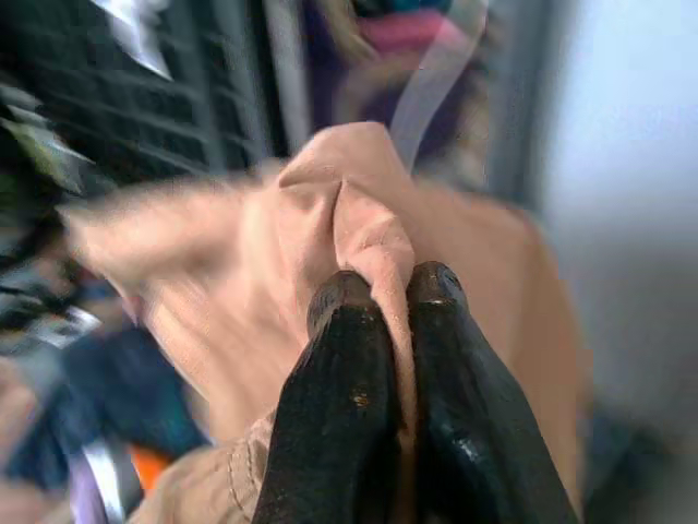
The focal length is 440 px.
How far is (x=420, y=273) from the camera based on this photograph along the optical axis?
0.272 ft

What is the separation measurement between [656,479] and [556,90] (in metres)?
0.81

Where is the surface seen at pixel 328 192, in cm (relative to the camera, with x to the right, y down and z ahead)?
(-0.4, -1.5, 10.8)

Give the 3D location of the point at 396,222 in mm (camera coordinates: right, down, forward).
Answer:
(10, -7, 92)

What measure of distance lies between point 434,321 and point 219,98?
1.10 meters

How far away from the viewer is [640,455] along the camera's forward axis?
911mm

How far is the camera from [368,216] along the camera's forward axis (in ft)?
0.31

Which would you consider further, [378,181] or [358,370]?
[378,181]

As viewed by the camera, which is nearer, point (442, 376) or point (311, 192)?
point (442, 376)

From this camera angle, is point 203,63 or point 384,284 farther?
point 203,63

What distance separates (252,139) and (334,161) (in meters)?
1.00

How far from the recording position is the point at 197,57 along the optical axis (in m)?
1.01

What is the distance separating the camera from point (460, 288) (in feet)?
0.27

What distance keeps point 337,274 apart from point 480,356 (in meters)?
0.03

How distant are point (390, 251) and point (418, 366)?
0.03 metres

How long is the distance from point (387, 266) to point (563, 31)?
66.3 cm

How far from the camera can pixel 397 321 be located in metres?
0.07

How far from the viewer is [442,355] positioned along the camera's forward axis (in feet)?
0.21

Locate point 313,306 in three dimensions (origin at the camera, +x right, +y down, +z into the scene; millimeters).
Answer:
(-6, 9, 78)

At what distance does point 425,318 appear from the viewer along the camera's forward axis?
0.228ft

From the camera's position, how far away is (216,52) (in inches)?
38.48

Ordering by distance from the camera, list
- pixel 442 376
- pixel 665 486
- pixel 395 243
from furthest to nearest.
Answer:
pixel 665 486, pixel 395 243, pixel 442 376

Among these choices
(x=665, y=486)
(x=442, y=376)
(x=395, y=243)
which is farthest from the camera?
(x=665, y=486)
